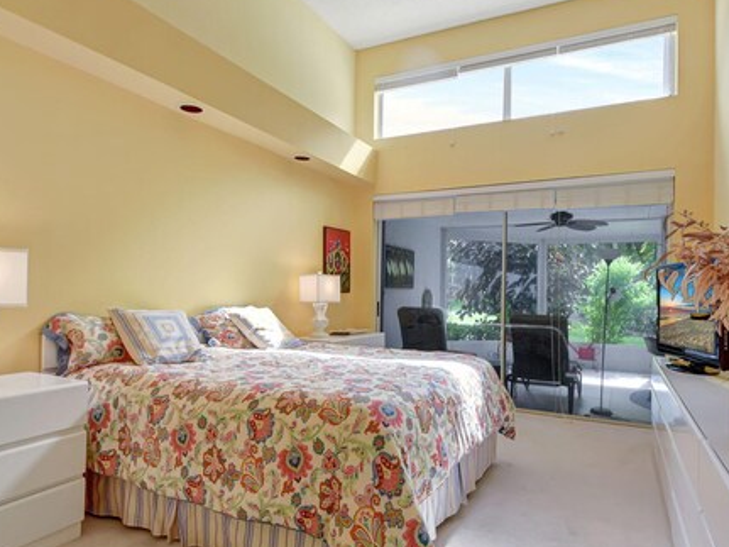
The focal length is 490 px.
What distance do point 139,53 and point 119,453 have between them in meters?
2.19

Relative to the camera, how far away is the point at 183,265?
357 centimetres

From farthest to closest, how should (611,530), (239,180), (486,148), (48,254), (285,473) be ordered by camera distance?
(486,148) → (239,180) → (48,254) → (611,530) → (285,473)

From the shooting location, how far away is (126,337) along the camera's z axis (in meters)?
2.78

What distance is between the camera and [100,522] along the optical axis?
237 centimetres

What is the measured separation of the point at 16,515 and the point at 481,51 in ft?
16.6

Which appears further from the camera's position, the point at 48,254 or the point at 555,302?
the point at 555,302

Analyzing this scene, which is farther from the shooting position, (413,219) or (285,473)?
(413,219)

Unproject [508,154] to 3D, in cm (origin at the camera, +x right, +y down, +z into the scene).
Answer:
(139, -114, 478)

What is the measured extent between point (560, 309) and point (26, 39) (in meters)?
4.40

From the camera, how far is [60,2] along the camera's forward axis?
8.16 ft

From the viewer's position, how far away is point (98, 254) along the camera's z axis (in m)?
3.02

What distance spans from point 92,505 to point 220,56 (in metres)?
2.80

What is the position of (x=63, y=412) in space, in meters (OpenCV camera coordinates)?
(-1.31, 0.60, 2.15)

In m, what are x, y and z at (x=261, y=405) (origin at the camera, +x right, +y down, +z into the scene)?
(-0.42, 0.53, 1.99)

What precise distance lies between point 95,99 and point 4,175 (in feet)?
2.45

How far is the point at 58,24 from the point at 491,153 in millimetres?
3643

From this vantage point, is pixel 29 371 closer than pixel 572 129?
Yes

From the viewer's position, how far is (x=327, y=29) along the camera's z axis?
5104 mm

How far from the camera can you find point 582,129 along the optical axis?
4.49 meters

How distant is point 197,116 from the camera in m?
3.59

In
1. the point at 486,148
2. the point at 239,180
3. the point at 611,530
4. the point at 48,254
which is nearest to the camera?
the point at 611,530

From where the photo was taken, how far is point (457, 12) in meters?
4.80
